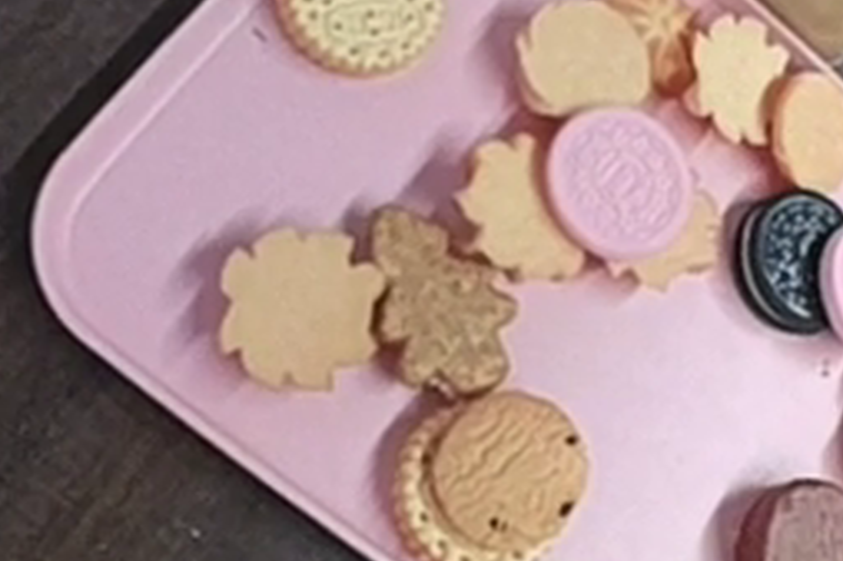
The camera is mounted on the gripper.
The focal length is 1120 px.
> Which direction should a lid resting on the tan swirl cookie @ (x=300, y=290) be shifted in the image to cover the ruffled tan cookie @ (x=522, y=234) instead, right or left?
right
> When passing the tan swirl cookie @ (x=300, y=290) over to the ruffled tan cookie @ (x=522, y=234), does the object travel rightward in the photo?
yes
